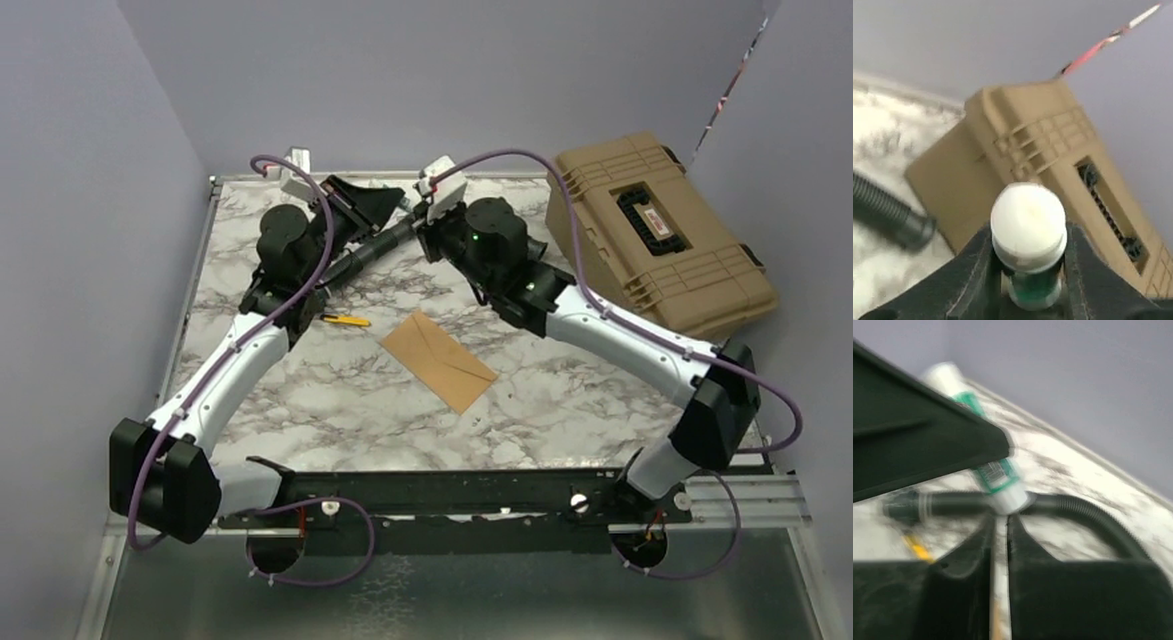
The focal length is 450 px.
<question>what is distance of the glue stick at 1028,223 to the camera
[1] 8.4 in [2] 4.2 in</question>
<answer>2</answer>
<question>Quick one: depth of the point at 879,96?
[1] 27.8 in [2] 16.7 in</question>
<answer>1</answer>
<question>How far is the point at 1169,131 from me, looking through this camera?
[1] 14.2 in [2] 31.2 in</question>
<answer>2</answer>
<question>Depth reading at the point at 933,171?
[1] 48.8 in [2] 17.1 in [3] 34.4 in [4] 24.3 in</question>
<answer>4</answer>
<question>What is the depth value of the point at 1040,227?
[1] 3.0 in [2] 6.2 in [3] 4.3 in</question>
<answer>3</answer>
